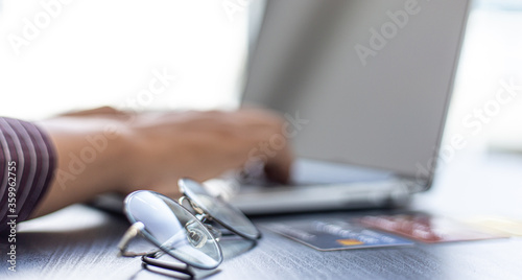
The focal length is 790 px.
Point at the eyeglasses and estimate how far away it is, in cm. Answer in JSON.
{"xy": [183, 227], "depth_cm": 37.9}
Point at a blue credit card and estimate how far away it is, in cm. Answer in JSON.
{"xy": [336, 234], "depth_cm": 45.3}
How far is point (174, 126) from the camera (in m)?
0.553
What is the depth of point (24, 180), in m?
0.429
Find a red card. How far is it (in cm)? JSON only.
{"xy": [427, 228], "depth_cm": 47.9}
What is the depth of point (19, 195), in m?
0.430
